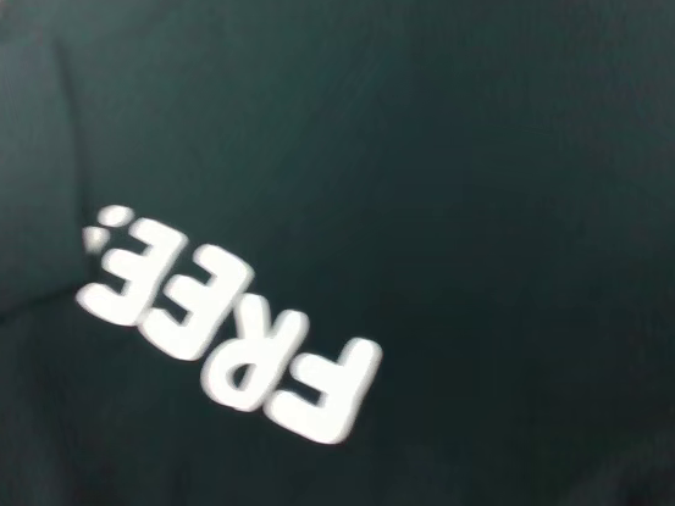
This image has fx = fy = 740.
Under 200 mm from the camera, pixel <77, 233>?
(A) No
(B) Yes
(A) No
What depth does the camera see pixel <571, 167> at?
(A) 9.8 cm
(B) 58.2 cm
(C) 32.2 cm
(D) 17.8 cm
(C) 32.2 cm
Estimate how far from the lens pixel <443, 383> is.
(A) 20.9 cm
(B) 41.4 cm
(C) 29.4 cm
(C) 29.4 cm
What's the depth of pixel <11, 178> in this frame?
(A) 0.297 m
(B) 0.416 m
(B) 0.416 m
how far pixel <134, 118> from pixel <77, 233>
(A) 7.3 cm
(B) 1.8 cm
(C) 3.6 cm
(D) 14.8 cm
(A) 7.3 cm
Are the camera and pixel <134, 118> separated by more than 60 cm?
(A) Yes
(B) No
(B) No
